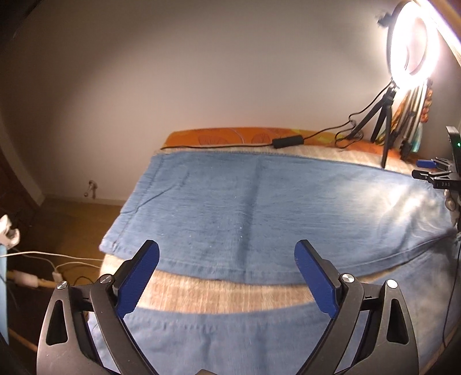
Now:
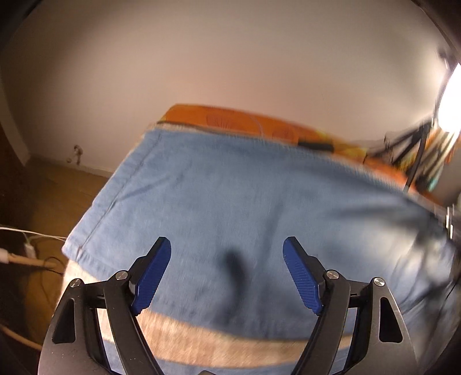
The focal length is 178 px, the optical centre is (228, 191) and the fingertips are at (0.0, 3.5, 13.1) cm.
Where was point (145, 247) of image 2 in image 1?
[163, 232]
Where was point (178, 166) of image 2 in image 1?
[180, 177]
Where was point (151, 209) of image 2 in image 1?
[165, 207]
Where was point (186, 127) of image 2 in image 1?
[183, 148]
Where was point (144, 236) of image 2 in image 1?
[162, 224]
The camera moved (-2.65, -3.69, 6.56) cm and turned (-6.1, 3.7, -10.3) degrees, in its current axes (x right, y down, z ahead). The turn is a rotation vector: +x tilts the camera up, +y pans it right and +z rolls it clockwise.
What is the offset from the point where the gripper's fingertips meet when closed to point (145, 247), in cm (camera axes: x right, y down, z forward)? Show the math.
Match in image 1: (163, 232)
Lens distortion: too large to triangulate
Depth ≈ 13.9 cm
Right of the camera ≈ -7.3 cm
Down from the camera ≈ 4.9 cm
Offset = (right, down, depth) − fingertips = (-7.3, 4.9, 13.9) − (0.0, 3.5, 13.1) = (-7.3, 1.4, 0.8) cm
Between the fingers? no
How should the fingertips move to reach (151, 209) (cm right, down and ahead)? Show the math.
Match in image 1: (165, 207)
Lens distortion: small
With the camera's turn undone = (165, 207) rotated by (6.1, -3.7, 10.3) degrees = (152, 175)
Shift in y = 175 − 209 = -34 px
Pixels from centre = 175 − 191 = -16 px
Depth = (focal length × move down − pixels from centre × move ahead) / shift = (178 × (-3.69) − (-16) × 6.56) / (-34) = (-656.82 − (-104.96)) / (-34) = -551.86 / (-34) = 16.2 cm
Right of the camera ≈ -7.5 cm
Down from the camera ≈ 1.7 cm
Offset = (right, down, depth) − fingertips = (-7.5, 1.7, 16.2) − (0.0, 3.5, 13.1) = (-7.5, -1.8, 3.1) cm
Between the fingers? no
